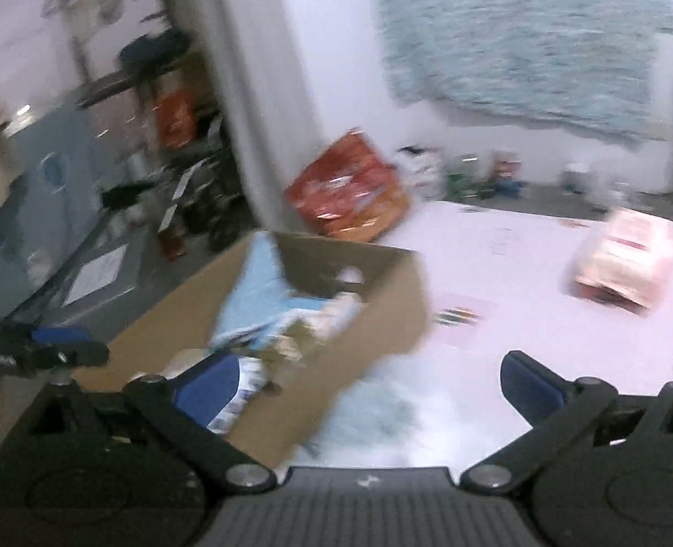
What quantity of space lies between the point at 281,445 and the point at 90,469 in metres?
0.340

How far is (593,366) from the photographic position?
17.04 inches

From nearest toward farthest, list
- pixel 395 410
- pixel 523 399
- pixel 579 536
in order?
pixel 579 536
pixel 523 399
pixel 395 410

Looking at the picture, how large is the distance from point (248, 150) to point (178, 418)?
84.20 inches

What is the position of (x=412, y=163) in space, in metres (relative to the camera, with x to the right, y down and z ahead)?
(0.344, -0.502, 1.819)

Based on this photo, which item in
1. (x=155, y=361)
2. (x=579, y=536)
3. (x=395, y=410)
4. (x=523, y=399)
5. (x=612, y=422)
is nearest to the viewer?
(x=579, y=536)

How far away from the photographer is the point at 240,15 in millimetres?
1618

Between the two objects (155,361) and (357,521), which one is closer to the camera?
(357,521)

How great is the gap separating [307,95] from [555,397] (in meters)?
1.905

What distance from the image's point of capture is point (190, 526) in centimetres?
4.8

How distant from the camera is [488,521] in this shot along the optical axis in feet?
0.155

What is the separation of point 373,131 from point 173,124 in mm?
1594

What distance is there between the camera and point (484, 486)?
55mm

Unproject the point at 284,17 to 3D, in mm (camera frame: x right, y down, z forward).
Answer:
(-248, -1114, 1544)

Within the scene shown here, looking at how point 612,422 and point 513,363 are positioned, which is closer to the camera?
point 612,422

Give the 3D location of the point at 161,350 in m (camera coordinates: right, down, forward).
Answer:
(-0.259, 0.111, 0.560)

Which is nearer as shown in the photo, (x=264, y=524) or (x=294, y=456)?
(x=264, y=524)

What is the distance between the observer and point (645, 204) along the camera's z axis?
1.178m

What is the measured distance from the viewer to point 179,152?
2.641 meters

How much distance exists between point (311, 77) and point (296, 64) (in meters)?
0.125

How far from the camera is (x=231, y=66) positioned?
183.4 centimetres

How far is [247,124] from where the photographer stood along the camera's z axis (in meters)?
1.973
